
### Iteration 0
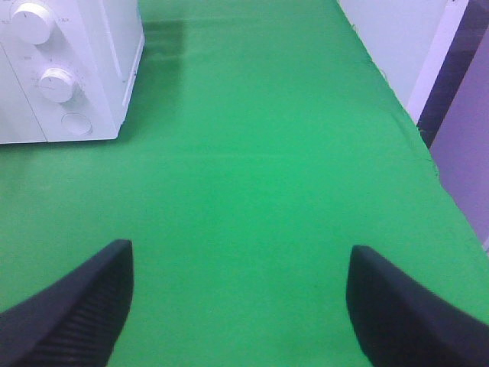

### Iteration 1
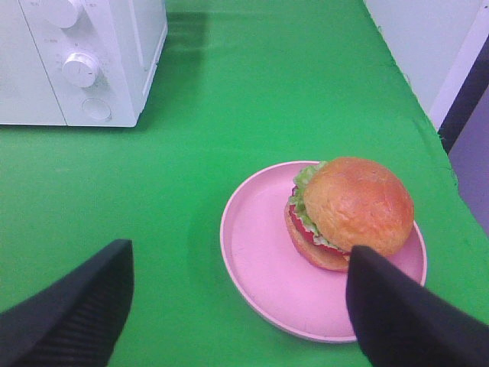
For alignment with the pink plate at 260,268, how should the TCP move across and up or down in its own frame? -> Correction is 20 millimetres to the right and 155 millimetres down.
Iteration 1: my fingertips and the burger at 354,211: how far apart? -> 228 millimetres away.
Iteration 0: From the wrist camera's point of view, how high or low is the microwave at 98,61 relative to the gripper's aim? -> Move 29 millimetres up.
